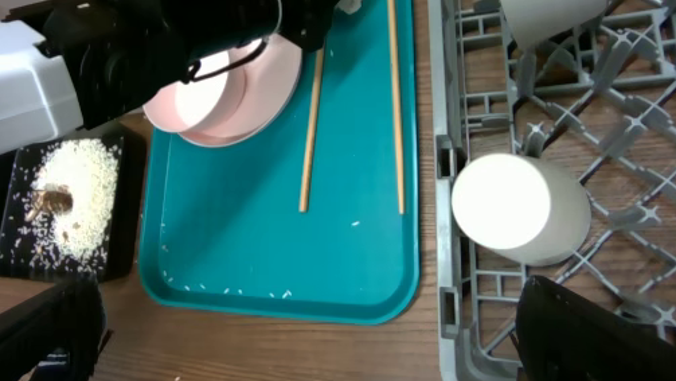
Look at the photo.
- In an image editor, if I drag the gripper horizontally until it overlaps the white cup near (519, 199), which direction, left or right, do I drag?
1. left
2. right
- 2
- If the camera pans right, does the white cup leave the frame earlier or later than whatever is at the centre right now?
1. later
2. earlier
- 1
